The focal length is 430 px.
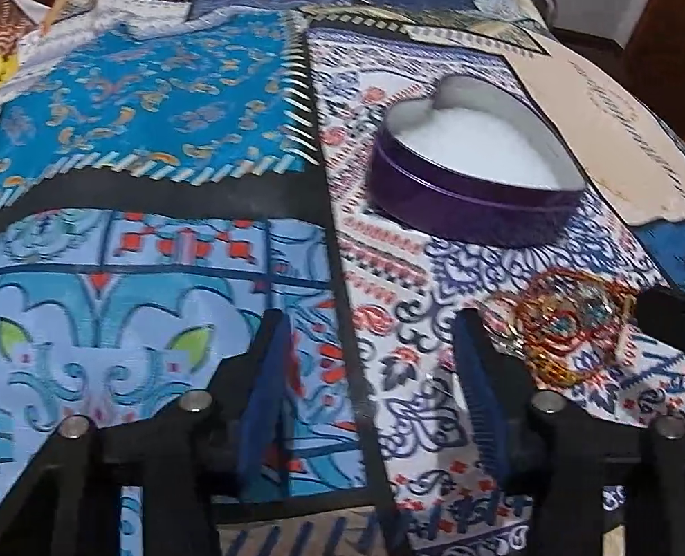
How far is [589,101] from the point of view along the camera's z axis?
301 mm

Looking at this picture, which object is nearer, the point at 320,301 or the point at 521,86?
the point at 320,301

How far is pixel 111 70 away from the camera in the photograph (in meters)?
0.227

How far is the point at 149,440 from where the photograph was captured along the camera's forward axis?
7.2cm

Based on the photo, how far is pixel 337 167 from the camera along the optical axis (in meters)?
0.213

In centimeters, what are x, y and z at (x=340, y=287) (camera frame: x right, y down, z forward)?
(-0.1, 0.4, 17.9)

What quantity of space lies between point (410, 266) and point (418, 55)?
19.4cm

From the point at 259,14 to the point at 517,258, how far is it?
0.309m

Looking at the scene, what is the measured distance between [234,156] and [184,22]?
0.291 m

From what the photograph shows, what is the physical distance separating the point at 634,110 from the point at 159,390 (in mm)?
424

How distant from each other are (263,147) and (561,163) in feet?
0.491

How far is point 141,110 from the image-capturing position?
0.684 ft

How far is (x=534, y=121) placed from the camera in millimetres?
200

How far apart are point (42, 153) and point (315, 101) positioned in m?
0.165

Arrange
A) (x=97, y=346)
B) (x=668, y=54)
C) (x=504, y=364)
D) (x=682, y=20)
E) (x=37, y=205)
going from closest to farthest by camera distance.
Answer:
(x=504, y=364) < (x=97, y=346) < (x=37, y=205) < (x=682, y=20) < (x=668, y=54)

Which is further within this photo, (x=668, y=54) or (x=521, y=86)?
(x=668, y=54)

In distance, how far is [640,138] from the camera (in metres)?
0.282

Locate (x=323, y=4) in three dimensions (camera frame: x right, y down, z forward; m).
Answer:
(-0.028, -0.319, 0.426)

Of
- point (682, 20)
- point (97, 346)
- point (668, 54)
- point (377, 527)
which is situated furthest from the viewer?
point (668, 54)

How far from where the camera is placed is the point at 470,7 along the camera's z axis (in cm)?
52.9

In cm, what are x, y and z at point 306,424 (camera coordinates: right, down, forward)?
(-1.3, 5.1, 14.2)

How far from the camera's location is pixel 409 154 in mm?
161

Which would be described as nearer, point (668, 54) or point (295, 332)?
point (295, 332)
